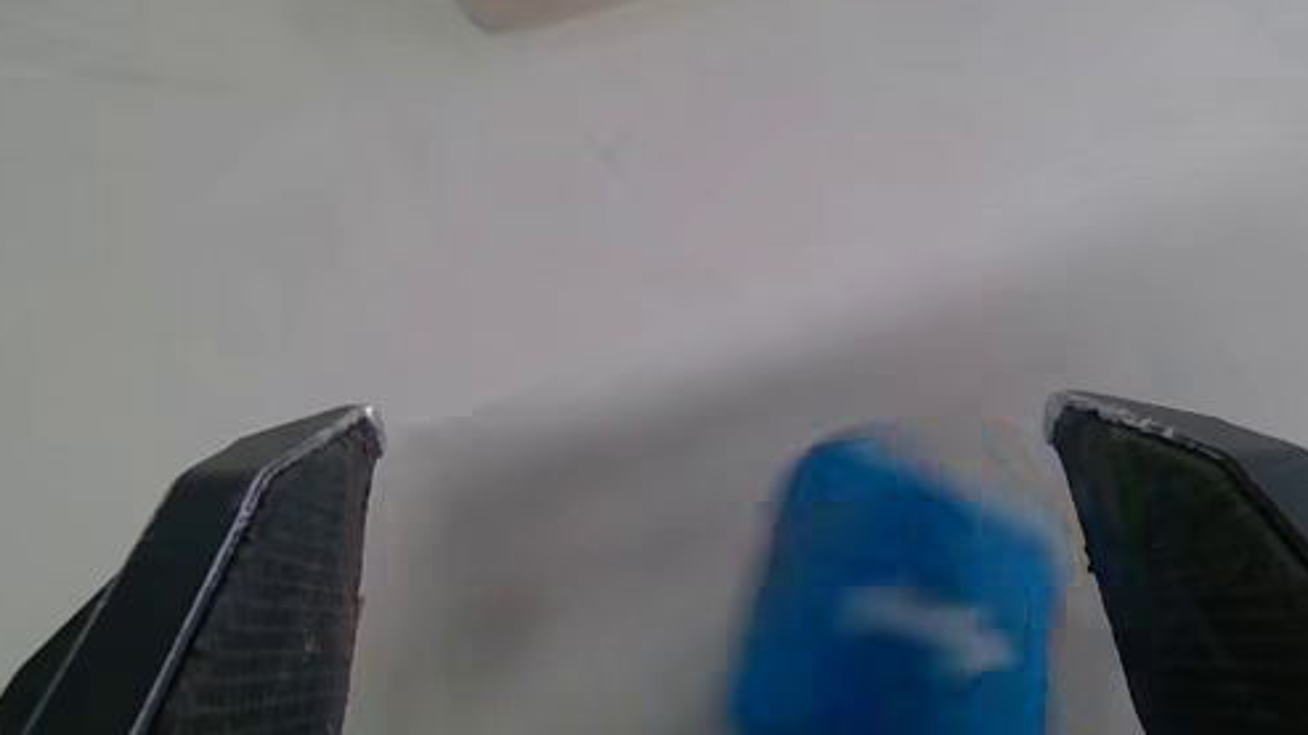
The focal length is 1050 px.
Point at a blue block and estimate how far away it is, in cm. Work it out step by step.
Pixel: (892, 654)
Edge pixels: (758, 590), (1046, 674)
Size in pixels = √((1046 - 758)² + (674 - 590)²) = 300 px
Real size ≈ 2.9 cm
Distance from the camera = focal length · real size / size in pixels = 1050 · 2.9 / 300 = 10.2 cm
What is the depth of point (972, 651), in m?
0.100
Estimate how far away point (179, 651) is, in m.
0.061
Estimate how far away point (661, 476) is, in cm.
11.7
